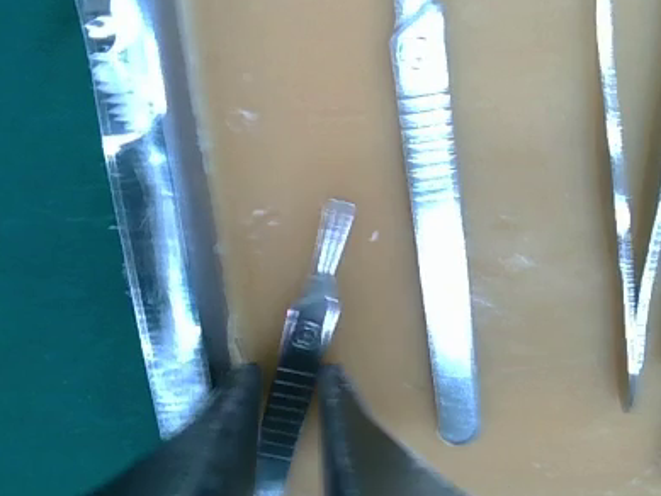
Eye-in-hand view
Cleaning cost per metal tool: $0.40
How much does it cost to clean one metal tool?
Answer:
$0.40 per tool
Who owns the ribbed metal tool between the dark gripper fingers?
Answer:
I can't tell who owns it from a photo.
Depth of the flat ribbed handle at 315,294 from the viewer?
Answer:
14.2 cm.
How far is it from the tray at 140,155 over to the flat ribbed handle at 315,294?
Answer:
4.6 cm.
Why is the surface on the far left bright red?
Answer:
It isn't red; the surface on the far left is dark green.
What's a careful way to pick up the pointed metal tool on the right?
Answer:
Grip it well away from its sharp tip and keep the point facing away from people.
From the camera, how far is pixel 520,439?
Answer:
14.9 cm.
